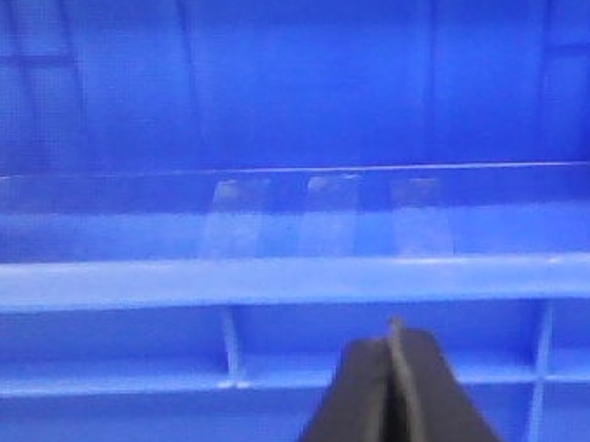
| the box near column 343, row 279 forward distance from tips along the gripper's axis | 60 millimetres. |
